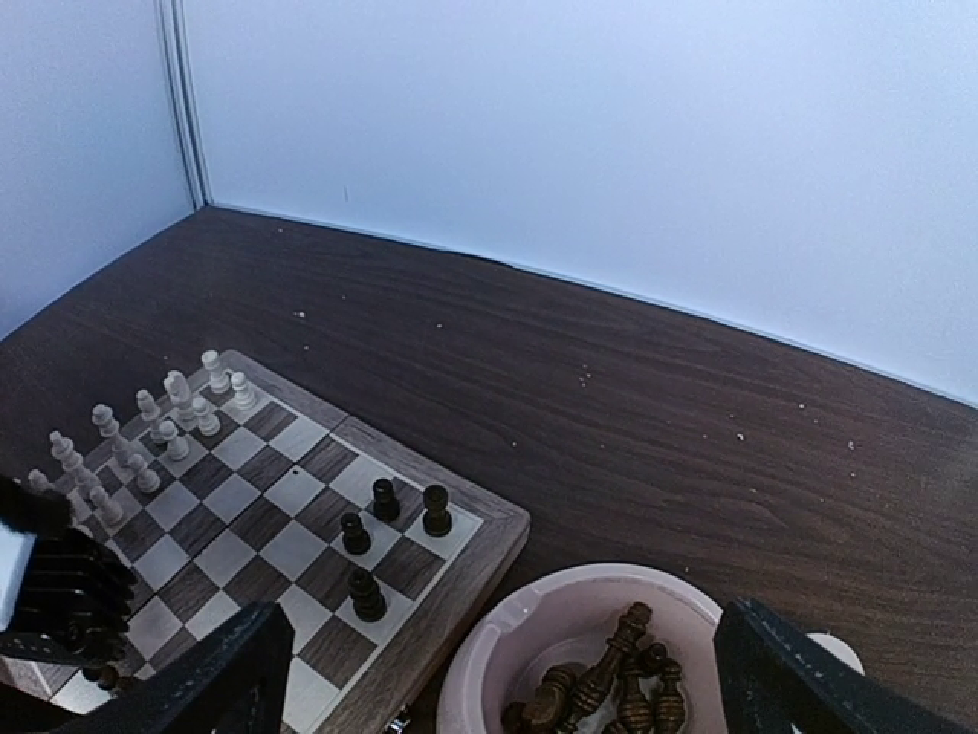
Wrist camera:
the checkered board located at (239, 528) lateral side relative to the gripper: left
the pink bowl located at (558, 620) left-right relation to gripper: right
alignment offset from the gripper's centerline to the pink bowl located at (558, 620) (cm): 2.9 right / 12.9 down
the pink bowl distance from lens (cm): 24.0
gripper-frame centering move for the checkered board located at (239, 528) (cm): 15.4 left / 11.1 down
